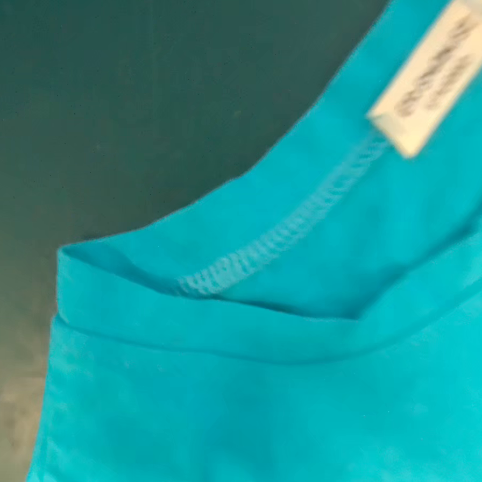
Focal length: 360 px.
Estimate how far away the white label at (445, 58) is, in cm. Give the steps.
Physical size: about 1.8 cm
Endpoints: (421, 40), (473, 79)
Size in the image = sqrt((473 - 421)^2 + (79 - 40)^2) = 65 px
Depth = focal length * physical size / size in the image = 360 * 1.8 / 65 = 10.0 cm
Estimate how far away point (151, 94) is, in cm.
9.8
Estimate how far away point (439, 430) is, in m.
0.113
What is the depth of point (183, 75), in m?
0.098
